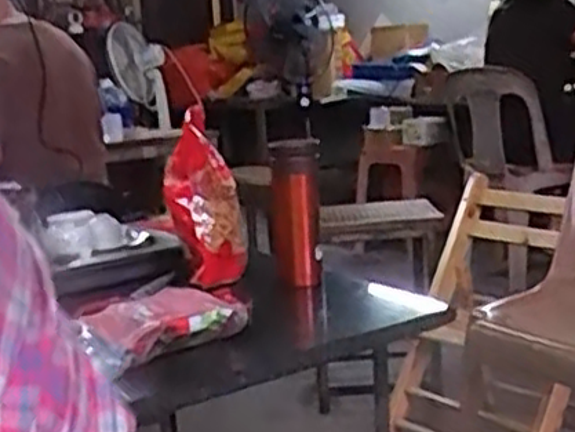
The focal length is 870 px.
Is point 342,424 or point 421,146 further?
point 421,146

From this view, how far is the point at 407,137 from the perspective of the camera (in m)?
2.85

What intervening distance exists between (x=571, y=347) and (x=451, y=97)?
1517mm

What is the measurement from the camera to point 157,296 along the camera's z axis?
1.05 meters

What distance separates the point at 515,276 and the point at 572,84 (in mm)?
609

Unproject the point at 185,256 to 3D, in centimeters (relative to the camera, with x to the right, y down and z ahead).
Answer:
(-15.0, 5.9, 129.3)

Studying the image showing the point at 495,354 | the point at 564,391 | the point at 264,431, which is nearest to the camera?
the point at 495,354

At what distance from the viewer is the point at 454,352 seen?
5.670 feet

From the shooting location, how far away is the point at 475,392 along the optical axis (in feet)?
5.58

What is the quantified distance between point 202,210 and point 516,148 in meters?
1.52

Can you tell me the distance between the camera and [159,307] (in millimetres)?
1025

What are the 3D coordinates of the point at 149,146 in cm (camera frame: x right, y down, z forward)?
(-35.4, -17.7, 226.0)

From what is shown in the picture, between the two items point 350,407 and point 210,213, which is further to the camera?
point 350,407

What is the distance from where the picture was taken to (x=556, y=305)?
4.544 ft

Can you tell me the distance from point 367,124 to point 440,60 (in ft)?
1.08

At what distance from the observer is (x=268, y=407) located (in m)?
1.85

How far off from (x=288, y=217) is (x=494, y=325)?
1.174ft

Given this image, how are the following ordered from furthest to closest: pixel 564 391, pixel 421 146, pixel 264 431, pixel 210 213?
1. pixel 421 146
2. pixel 264 431
3. pixel 564 391
4. pixel 210 213

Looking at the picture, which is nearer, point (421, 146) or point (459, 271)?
point (459, 271)

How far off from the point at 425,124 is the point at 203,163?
165.0 cm

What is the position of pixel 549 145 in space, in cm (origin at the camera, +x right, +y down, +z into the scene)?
(74.3, -20.0, 246.0)

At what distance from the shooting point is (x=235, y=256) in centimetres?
121.8

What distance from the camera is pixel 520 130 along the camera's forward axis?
244.2 cm
